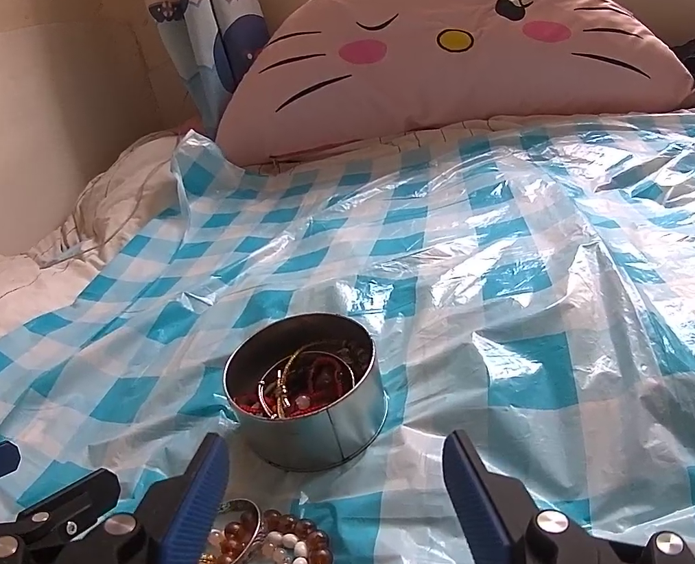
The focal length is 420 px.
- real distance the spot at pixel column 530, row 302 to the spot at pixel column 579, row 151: 45.0 centimetres
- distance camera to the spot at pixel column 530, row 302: 28.4 centimetres
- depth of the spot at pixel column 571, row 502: 16.7 centimetres
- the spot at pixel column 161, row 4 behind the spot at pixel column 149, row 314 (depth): 38.3 centimetres
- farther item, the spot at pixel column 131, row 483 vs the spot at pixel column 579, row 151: the spot at pixel column 579, row 151
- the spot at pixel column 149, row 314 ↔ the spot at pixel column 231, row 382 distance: 22.3 centimetres
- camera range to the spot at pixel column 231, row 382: 25.5 centimetres
